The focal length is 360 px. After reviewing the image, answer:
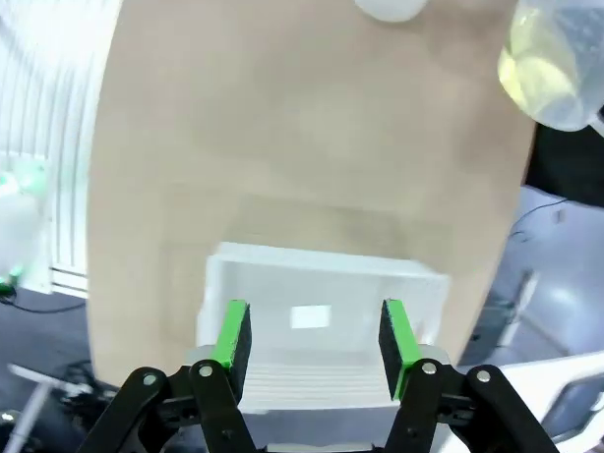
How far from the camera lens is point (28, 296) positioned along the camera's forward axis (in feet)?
3.93

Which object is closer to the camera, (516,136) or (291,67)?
(291,67)

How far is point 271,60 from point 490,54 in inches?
12.06

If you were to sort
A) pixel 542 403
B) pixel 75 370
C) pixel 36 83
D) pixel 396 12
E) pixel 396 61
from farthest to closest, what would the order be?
pixel 75 370, pixel 542 403, pixel 36 83, pixel 396 61, pixel 396 12

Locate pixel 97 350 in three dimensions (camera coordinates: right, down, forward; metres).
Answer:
(-0.291, 0.176, 0.431)

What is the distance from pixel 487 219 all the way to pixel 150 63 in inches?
19.60

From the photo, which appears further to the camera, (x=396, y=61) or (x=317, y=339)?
(x=317, y=339)

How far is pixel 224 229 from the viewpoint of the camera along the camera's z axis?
0.42 metres

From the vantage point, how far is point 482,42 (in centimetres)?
40.6

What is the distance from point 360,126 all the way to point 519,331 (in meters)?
1.80

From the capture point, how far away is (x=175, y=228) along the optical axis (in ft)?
1.33

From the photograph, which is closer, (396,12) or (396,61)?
(396,12)

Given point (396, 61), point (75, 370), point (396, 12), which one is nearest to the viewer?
point (396, 12)

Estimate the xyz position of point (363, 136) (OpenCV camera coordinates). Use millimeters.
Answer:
(74, -109, 417)

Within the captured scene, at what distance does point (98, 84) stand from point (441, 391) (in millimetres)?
567

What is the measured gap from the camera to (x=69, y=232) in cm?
50.3

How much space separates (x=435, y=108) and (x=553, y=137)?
0.24 m

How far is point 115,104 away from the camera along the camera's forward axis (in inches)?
13.90

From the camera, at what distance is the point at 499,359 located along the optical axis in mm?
1669

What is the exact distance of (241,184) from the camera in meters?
0.41

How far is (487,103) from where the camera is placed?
0.43 meters

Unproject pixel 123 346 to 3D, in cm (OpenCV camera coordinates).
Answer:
(-24.9, 16.6, 43.6)

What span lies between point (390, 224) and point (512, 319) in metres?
1.63
